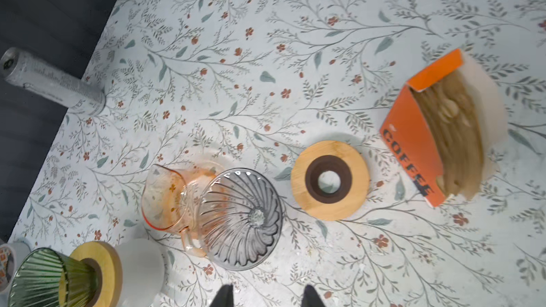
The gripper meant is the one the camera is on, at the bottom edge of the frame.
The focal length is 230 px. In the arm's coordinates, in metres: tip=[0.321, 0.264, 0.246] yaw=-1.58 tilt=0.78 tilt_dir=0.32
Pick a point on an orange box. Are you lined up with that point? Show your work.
Orange box: at (413, 144)
Going straight down, the gripper lands at: (319, 251)
Offset right in the image: about 0.112 m
Offset up in the image: about 0.107 m
Image right, in the arm's axes = (cos(yaw), sin(yaw)) = (cos(-1.58), sin(-1.58)) = (-0.009, -1.000)
Image up, in the arm's axes = (-sin(yaw), cos(yaw)) = (1.000, -0.009)
Move = offset right * image right + offset up * image up = 0.112 * (-0.009, -1.000) + 0.107 * (1.000, -0.009) = (0.106, -0.113) m
Goal = tip + move = (0.321, 0.264) + (0.106, -0.113) = (0.427, 0.151) m
Length of the move = sqrt(0.106^2 + (-0.113)^2) = 0.155 m
Lined up (within 0.02 m)? 0.155 >= 0.02, so no
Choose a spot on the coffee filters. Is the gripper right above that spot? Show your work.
Coffee filters: at (455, 123)
Going straight down, the gripper lands at: (319, 251)
Offset right in the image: about 0.136 m
Offset up in the image: about 0.109 m
Image right, in the arm's axes = (cos(yaw), sin(yaw)) = (cos(-1.58), sin(-1.58)) = (-0.009, -1.000)
Image up, in the arm's axes = (-sin(yaw), cos(yaw)) = (1.000, -0.009)
Move = offset right * image right + offset up * image up = 0.136 * (-0.009, -1.000) + 0.109 * (1.000, -0.009) = (0.108, -0.137) m
Goal = tip + move = (0.321, 0.264) + (0.108, -0.137) = (0.429, 0.127) m
Length of the move = sqrt(0.108^2 + (-0.137)^2) = 0.174 m
Lined up (within 0.02 m)? 0.174 >= 0.02, so no
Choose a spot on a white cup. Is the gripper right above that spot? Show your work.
White cup: at (139, 267)
Going straight down, the gripper lands at: (319, 251)
Offset right in the image: about -0.255 m
Offset up in the image: about -0.021 m
Image right, in the arm's axes = (cos(yaw), sin(yaw)) = (cos(-1.58), sin(-1.58)) = (-0.009, -1.000)
Image up, in the arm's axes = (-sin(yaw), cos(yaw)) = (1.000, -0.009)
Move = offset right * image right + offset up * image up = -0.255 * (-0.009, -1.000) + (-0.021) * (1.000, -0.009) = (-0.019, 0.255) m
Goal = tip + move = (0.321, 0.264) + (-0.019, 0.255) = (0.302, 0.519) m
Length of the move = sqrt((-0.019)^2 + 0.255^2) = 0.256 m
Lined up (within 0.02 m)? 0.256 >= 0.02, so no
